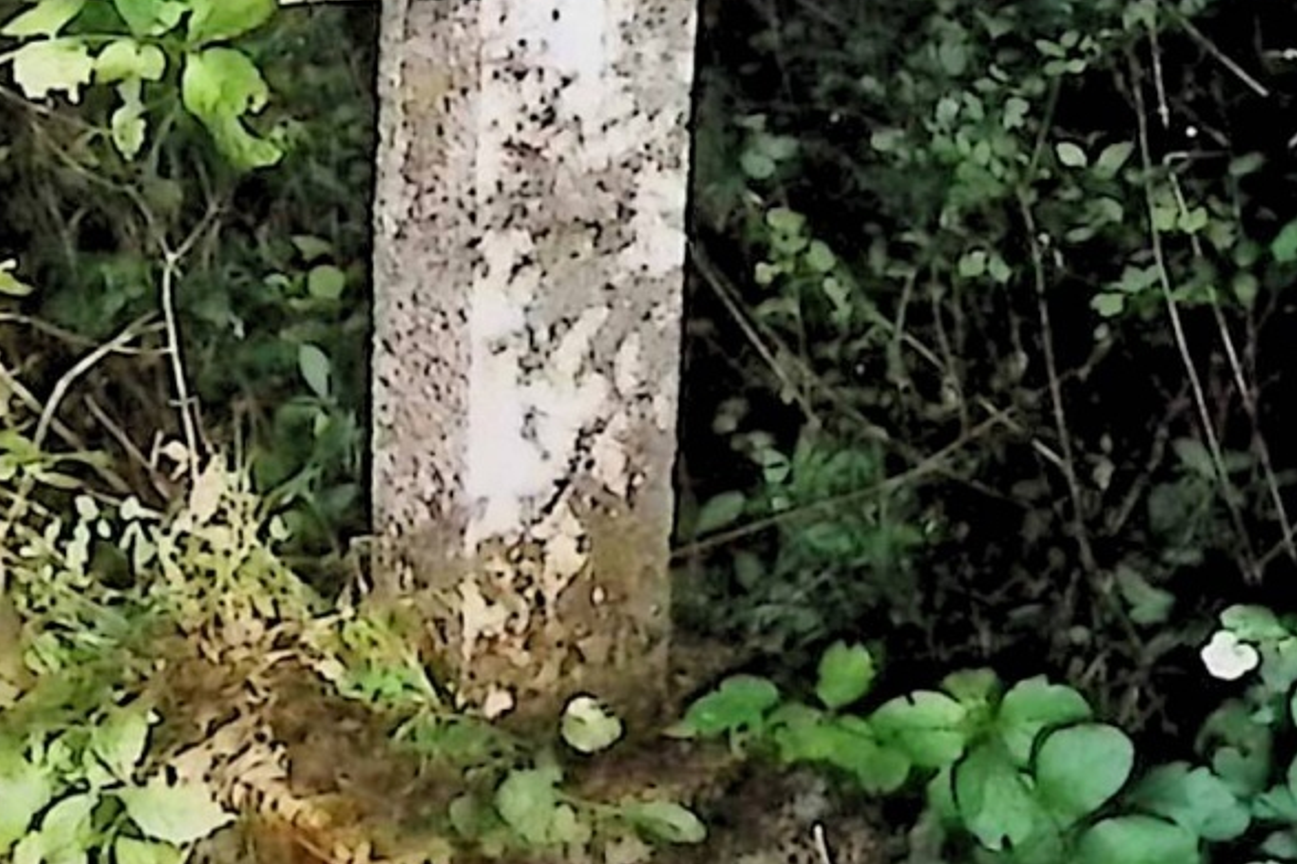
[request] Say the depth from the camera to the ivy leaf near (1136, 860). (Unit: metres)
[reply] 2.083 metres
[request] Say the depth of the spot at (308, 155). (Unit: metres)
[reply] 2.804 metres
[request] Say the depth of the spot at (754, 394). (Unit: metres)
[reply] 2.850 metres
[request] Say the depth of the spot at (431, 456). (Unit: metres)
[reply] 2.322 metres
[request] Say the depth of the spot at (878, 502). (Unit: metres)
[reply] 2.749 metres
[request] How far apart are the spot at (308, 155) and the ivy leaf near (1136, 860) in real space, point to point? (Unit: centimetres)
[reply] 94.9 centimetres
